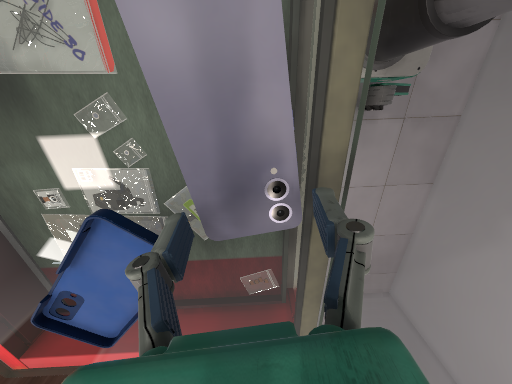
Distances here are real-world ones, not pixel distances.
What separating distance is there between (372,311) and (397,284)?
30.8 centimetres

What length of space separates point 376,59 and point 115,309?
0.768 m

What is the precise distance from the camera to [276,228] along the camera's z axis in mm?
141

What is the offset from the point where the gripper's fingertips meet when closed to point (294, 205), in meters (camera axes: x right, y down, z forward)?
(0.032, -0.009, 0.007)

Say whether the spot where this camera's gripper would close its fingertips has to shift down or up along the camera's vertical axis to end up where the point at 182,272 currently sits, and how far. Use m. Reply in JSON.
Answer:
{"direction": "down", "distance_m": 0.027}

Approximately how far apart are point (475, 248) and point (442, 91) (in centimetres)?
84.2

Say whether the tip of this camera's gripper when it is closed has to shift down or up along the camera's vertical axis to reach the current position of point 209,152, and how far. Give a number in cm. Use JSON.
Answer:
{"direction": "up", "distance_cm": 4.4}

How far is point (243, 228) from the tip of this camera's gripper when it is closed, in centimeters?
1.8

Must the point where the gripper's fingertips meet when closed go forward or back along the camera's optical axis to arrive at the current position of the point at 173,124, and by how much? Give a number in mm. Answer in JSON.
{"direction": "back", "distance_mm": 19}

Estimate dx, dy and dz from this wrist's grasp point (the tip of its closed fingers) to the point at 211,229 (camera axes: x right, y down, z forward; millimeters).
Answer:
(-30, 10, 14)

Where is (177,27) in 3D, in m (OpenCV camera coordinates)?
(-0.038, -0.080, 0.088)

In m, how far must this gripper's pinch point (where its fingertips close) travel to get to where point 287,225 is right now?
0.033

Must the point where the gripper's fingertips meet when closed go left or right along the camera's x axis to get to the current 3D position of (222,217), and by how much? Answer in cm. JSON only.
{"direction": "left", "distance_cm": 2.1}

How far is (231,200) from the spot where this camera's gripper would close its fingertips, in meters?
0.019

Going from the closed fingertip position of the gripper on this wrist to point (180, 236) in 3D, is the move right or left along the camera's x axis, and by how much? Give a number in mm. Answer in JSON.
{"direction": "left", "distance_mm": 43}

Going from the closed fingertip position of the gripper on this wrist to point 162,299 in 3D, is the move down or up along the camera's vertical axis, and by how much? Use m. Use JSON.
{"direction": "down", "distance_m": 0.023}

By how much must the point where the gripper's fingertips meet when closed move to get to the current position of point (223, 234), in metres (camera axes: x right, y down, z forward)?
(-0.021, 0.014, 0.016)

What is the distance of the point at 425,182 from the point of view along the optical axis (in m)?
1.159

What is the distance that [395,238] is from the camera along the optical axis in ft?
4.426

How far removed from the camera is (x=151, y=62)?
0.094 meters
